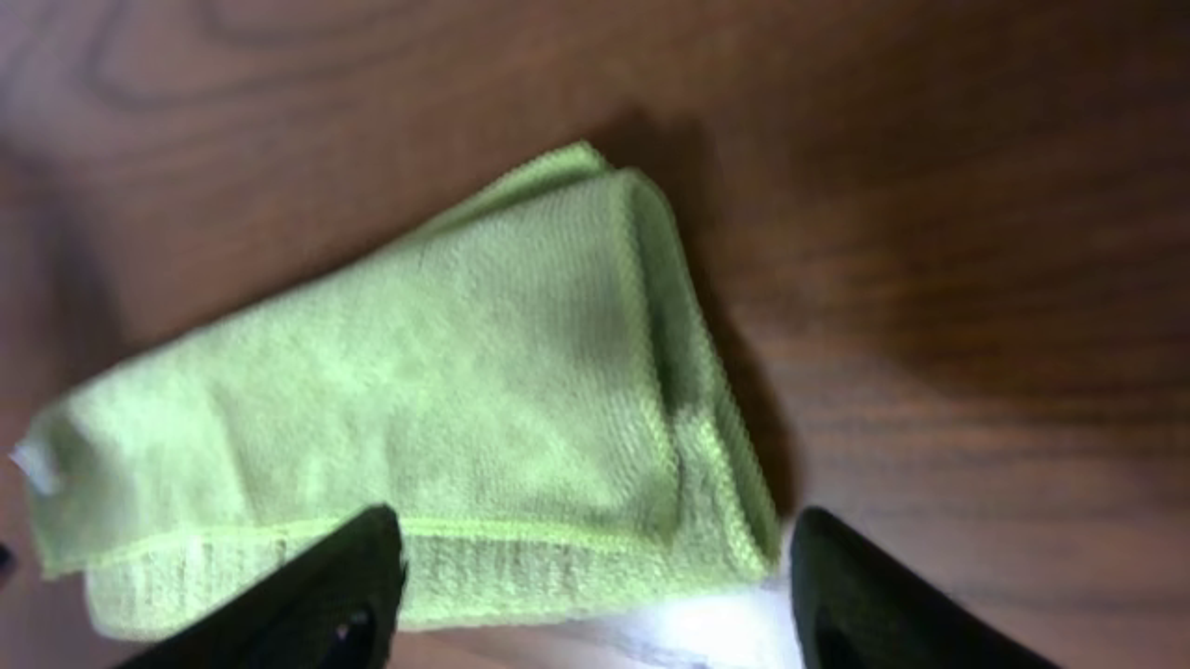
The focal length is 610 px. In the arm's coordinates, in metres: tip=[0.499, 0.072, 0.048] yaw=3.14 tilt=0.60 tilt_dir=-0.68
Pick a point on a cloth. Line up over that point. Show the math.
Cloth: pixel (476, 383)
Going straight down, the gripper lands at: (669, 488)
Error right in the picture: about -0.048 m
Error up in the picture: about 0.019 m
Picture right, in the arm's axes = (cos(yaw), sin(yaw)) = (cos(3.14), sin(3.14)) = (-1.000, 0.002)
Picture up, in the arm's axes = (-sin(yaw), cos(yaw)) = (-0.002, -1.000)
Move = error right * picture right + error up * picture up = -0.048 * (-1.000, 0.002) + 0.019 * (-0.002, -1.000) = (0.048, -0.019) m
Target = tip + move = (0.499, 0.072) + (0.048, -0.019) = (0.547, 0.053) m
Length of the move = sqrt(0.048^2 + (-0.019)^2) = 0.052 m
Lined up to begin with (within 0.02 m)? 0.052 >= 0.02, so no
